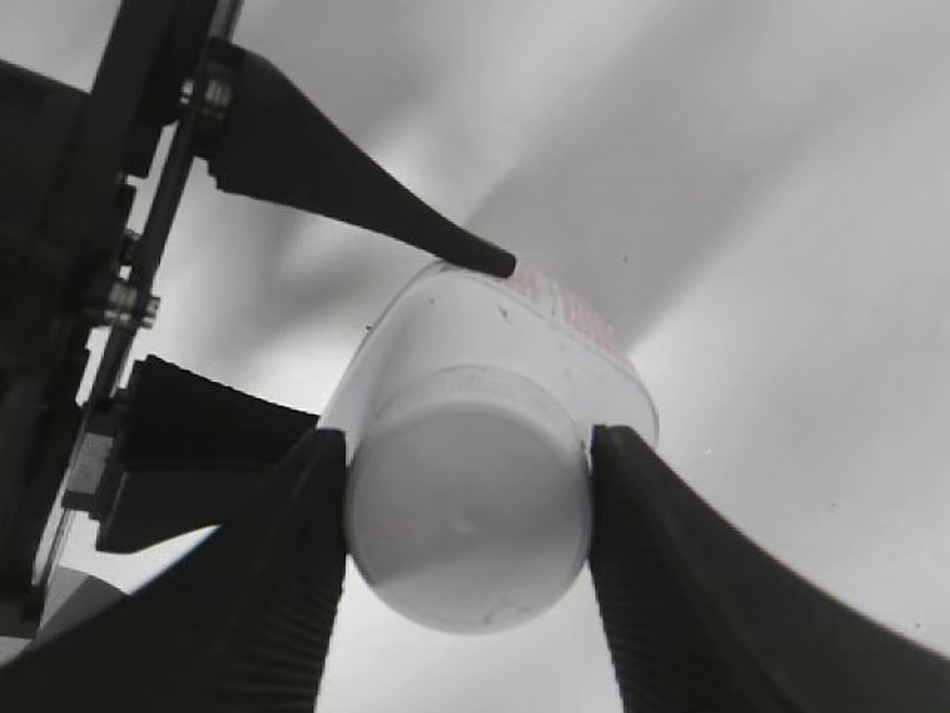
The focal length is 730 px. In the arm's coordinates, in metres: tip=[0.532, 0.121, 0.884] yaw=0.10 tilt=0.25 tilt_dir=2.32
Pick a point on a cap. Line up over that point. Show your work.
Cap: at (468, 513)
Spot straight below the gripper: (471, 483)
Gap right in the picture ≈ 0.001 m
Gap up in the picture ≈ 0.001 m
Picture right, in the arm's axes = (cos(yaw), sin(yaw)) = (cos(0.10), sin(0.10)) = (0.995, 0.100)
Picture up, in the arm's axes = (-sin(yaw), cos(yaw)) = (-0.100, 0.995)
Move = gap right × picture right + gap up × picture up = 0.001 × (0.995, 0.100) + 0.001 × (-0.100, 0.995) = (0.001, 0.001) m
New position = tip + move = (0.532, 0.121) + (0.001, 0.001) = (0.533, 0.122) m
Distance to move = √(0.001² + 0.001²) = 0.001 m
Lined up before the move (within 0.02 m)? 0.001 < 0.02, so yes
